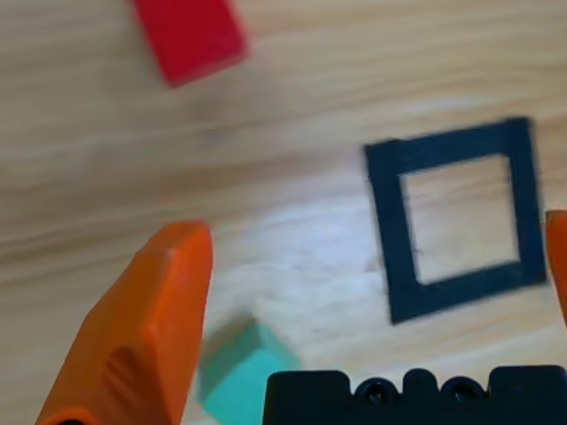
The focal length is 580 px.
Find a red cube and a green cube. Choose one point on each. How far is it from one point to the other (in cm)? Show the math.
Red cube: pixel (191, 24), depth ≈ 24.6 cm
Green cube: pixel (236, 371), depth ≈ 26.8 cm
Gap across the image ≈ 15.6 cm
Depth gap = 26.8 - 24.6 = 2.2 cm
Total distance = √(gap across the image² + depth gap²) = √(15.6² + 2.2²) = 15.8 cm
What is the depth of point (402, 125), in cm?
31.4
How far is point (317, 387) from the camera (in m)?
0.082
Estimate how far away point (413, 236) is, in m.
0.323
